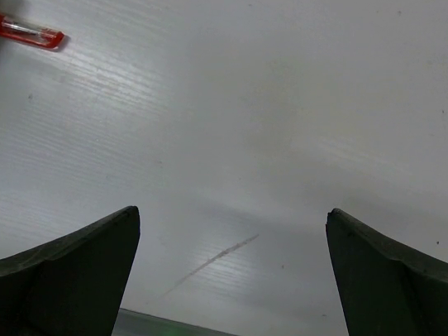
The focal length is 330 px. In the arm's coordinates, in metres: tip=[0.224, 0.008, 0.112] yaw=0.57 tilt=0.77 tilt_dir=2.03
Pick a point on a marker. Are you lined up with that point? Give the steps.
Marker: pixel (2, 26)
Spot straight below the gripper: (223, 184)
Offset right in the image ≈ -0.146 m
Offset up in the image ≈ 0.109 m
Image right, in the arm's axes = (cos(yaw), sin(yaw)) = (cos(0.57), sin(0.57)) = (0.842, 0.540)
Image up, in the arm's axes = (-sin(yaw), cos(yaw)) = (-0.540, 0.842)
Move = offset right × image right + offset up × image up = -0.146 × (0.842, 0.540) + 0.109 × (-0.540, 0.842) = (-0.182, 0.013) m
Goal = tip + move = (0.224, 0.008) + (-0.182, 0.013) = (0.042, 0.021) m
Distance to move = √((-0.182)² + 0.013²) = 0.182 m
Lined up (within 0.02 m)? 0.182 ≥ 0.02, so no
